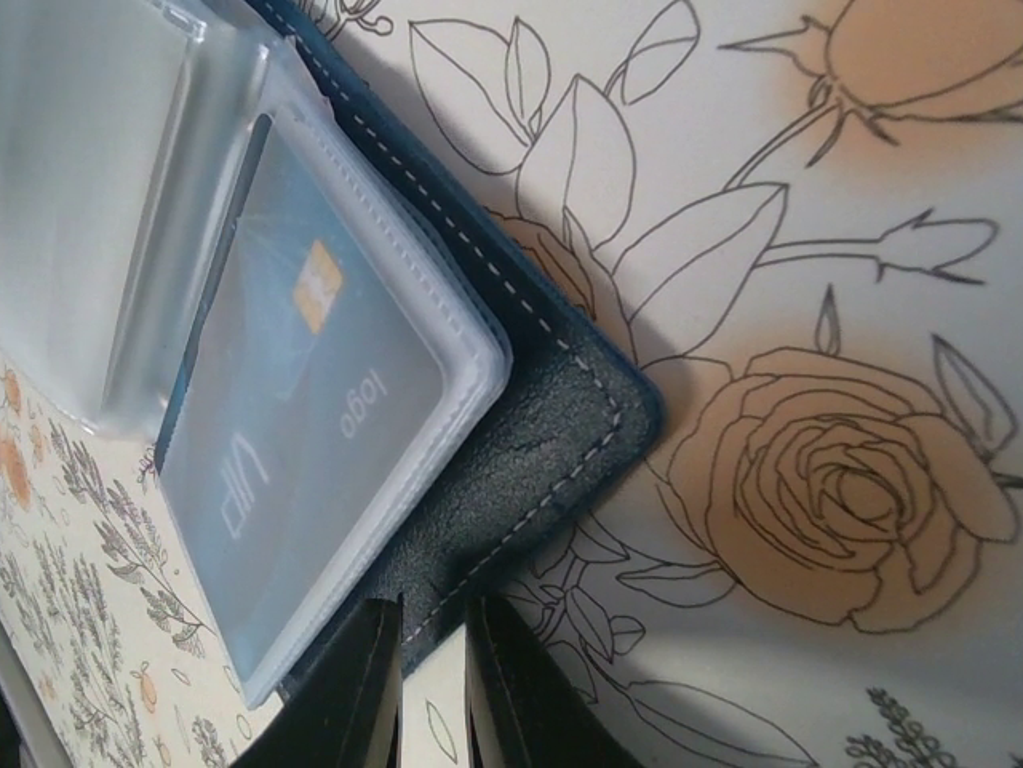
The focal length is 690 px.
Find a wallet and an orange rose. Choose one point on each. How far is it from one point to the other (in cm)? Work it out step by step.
Wallet: pixel (569, 428), depth ≈ 8.0 cm
Orange rose: pixel (838, 496), depth ≈ 6.2 cm
Offset across the image ≈ 2.2 cm
Depth offset = 8.0 - 6.2 = 1.8 cm
Total distance = √(offset across the image² + depth offset²) = √(2.2² + 1.8²) = 2.8 cm
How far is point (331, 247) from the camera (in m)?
0.094
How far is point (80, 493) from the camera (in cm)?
22.1
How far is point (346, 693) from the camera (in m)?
0.066
